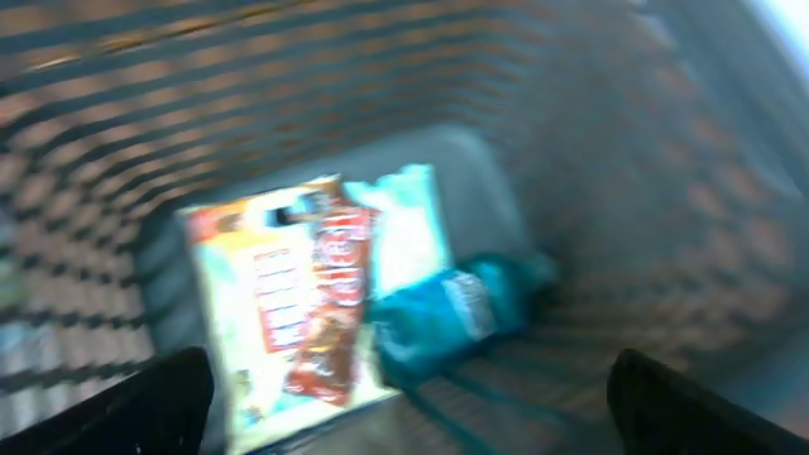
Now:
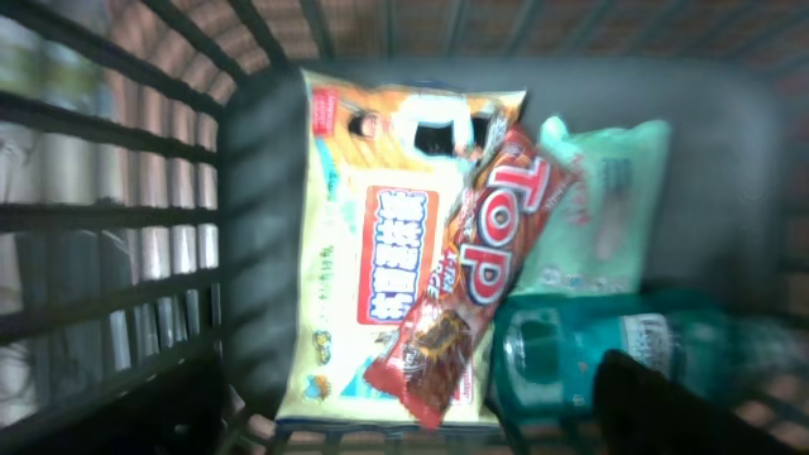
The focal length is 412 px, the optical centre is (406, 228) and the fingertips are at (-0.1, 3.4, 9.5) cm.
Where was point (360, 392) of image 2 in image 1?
[287, 404]
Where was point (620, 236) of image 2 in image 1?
[427, 236]
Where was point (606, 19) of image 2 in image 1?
[363, 120]
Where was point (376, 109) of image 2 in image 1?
[234, 213]
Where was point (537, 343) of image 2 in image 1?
[398, 320]
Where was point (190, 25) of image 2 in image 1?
[92, 198]
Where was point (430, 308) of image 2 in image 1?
[314, 320]
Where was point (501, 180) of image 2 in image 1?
[328, 226]
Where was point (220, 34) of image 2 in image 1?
[113, 199]
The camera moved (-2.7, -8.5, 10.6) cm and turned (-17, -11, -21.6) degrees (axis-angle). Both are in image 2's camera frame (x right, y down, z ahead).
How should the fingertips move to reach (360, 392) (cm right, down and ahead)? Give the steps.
Match in image 1: (287, 404)
Lens distortion: small
Corrected for the turn = (287, 404) rotated by (17, 11, 21.6) degrees = (344, 235)
Shift in y = 235 - 392 = -157 px
Pixels from centre = 235 - 228 = 7 px
Depth = (focal length · move down - pixels from centre · move ahead) / shift = (412 · (-8.5) - 7 · 10.6) / (-157) = (-3502 - 74.2) / (-157) = -3576.2 / (-157) = 22.8 cm
Right of the camera = (x - centre x) · depth / focal length = (360 - 406) · 22.8 / 412 = -2.5 cm
Down from the camera = (y - centre y) · depth / focal length = (392 - 228) · 22.8 / 412 = 9.1 cm
From the fingertips = (right, down, depth) - fingertips = (-2.5, 9.1, 22.8) - (-0.1, 3.4, 9.5) = (-2.4, 5.7, 13.3) cm
If I closed now, would that point be between the fingertips? no
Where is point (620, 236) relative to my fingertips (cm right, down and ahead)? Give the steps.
Match in image 1: (427, 236)
Lens distortion: small
Corrected for the turn = (427, 236) rotated by (17, 11, 21.6) degrees = (528, 135)
Shift in y = 135 - 236 = -101 px
Pixels from centre = 135 - 228 = -93 px
Depth = (focal length · move down - pixels from centre · move ahead) / shift = (412 · (-8.5) - (-93) · 10.6) / (-101) = (-3502 - (-985.8)) / (-101) = -2516.2 / (-101) = 24.9 cm
Right of the camera = (x - centre x) · depth / focal length = (620 - 406) · 24.9 / 412 = 12.9 cm
Down from the camera = (y - centre y) · depth / focal length = (236 - 228) · 24.9 / 412 = 0.5 cm
From the fingertips = (right, down, depth) - fingertips = (12.9, 0.5, 24.9) - (-0.1, 3.4, 9.5) = (13.0, -2.9, 15.4) cm
If I closed now, would that point be between the fingertips? no
